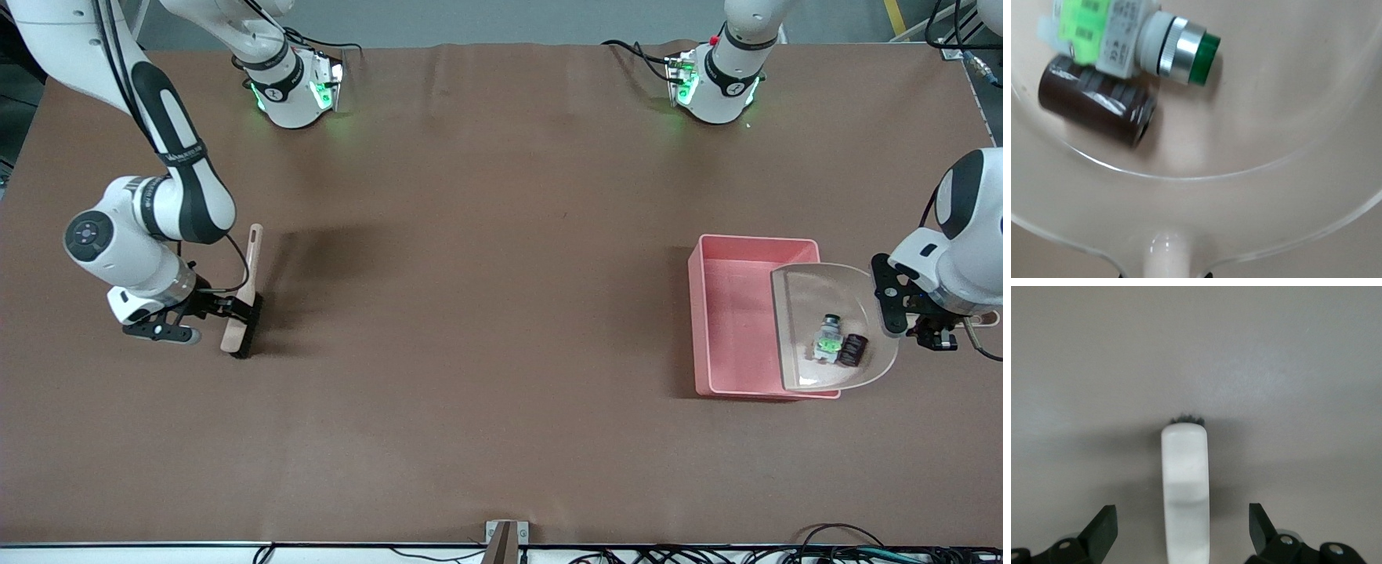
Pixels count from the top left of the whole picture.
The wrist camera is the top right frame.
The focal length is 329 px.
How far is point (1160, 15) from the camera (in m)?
0.162
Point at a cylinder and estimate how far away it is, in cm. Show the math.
Pixel: (1098, 103)
Endpoints: (1042, 77), (1148, 122)
Size in the image = √((1148 - 1042)² + (122 - 77)²) = 115 px
Real size ≈ 6.0 cm
Depth = focal length · real size / size in the image = 329 · 6.0 / 115 = 17.2 cm
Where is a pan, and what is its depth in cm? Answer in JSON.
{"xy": [1293, 100], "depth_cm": 18.1}
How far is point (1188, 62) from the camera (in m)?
0.166
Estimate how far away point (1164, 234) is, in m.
0.159
